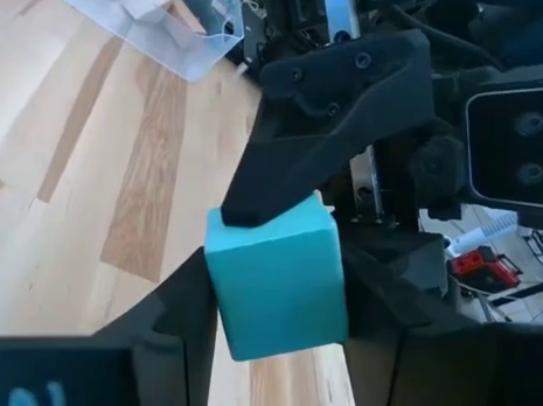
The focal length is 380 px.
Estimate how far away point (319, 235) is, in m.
0.083
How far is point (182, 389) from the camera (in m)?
0.064
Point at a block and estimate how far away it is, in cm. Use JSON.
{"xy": [273, 260], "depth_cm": 8.5}
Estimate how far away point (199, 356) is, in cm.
7.6
